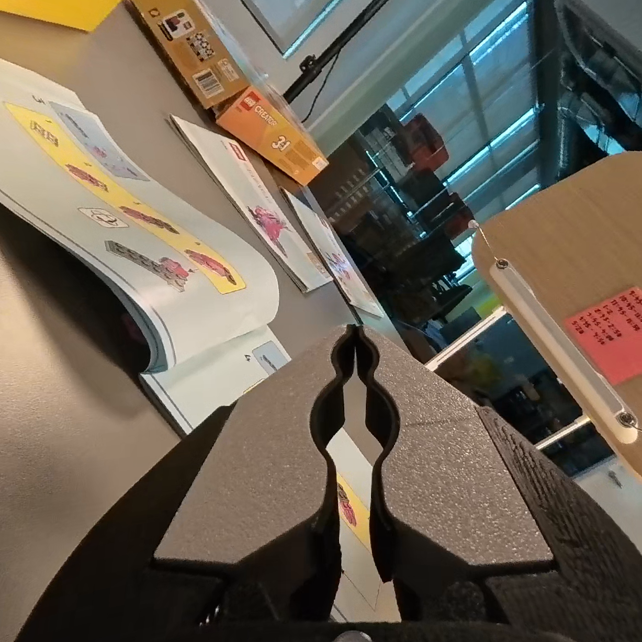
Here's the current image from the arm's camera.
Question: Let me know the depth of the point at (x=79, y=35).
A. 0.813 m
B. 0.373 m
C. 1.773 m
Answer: B

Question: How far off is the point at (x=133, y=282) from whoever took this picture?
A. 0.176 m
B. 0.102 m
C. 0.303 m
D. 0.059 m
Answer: A

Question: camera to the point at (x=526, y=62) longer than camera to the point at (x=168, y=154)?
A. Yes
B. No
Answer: A

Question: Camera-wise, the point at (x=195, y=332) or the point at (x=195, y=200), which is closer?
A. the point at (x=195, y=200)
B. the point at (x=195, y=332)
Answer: B

